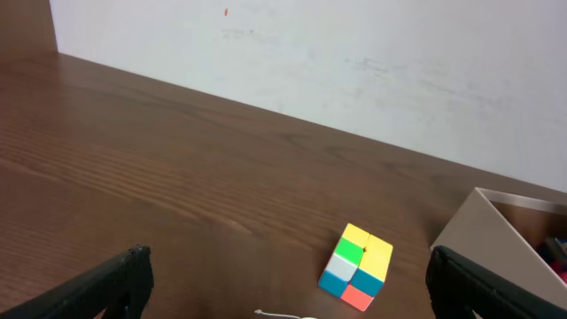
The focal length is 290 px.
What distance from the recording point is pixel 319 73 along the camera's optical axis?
57.0 cm

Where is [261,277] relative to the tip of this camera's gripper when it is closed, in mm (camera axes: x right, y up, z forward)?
(-22, -81, 184)

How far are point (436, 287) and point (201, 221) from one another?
10.69 inches

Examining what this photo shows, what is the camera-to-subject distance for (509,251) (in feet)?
0.825

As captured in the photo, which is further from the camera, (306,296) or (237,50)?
(237,50)

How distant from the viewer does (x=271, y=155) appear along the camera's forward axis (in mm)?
474

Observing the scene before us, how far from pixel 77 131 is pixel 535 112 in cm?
79.3

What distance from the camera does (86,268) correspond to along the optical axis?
0.245 meters

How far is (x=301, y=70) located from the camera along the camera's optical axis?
57.3cm

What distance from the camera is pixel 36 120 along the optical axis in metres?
0.402

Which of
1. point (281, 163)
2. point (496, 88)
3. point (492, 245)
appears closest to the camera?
point (492, 245)

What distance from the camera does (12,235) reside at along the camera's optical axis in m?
0.255

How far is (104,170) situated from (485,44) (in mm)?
633

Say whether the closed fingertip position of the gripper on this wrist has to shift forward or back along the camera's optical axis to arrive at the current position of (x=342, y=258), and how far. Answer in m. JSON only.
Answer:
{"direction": "forward", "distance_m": 0.164}

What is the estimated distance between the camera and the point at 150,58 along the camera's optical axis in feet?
1.989

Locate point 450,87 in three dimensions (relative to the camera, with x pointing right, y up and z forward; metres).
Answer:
(0.316, 0.140, 0.547)

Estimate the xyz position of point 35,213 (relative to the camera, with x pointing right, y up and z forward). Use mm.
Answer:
(-244, -52, 278)

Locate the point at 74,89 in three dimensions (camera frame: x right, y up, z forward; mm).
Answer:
(-373, 125, 504)

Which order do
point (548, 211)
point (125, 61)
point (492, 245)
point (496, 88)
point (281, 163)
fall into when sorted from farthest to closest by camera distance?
point (125, 61) → point (496, 88) → point (281, 163) → point (548, 211) → point (492, 245)

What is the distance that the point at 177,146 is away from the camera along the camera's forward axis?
1.418 feet

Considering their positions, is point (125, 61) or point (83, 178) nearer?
point (83, 178)

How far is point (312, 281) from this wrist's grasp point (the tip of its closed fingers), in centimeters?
21.4

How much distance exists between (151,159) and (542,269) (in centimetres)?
42.8

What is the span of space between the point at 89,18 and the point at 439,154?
790mm

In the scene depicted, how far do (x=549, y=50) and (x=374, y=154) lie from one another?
13.51 inches

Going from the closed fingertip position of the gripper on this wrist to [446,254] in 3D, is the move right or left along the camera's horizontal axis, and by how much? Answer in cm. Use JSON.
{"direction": "right", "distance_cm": 4.9}

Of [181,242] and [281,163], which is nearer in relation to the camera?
[181,242]
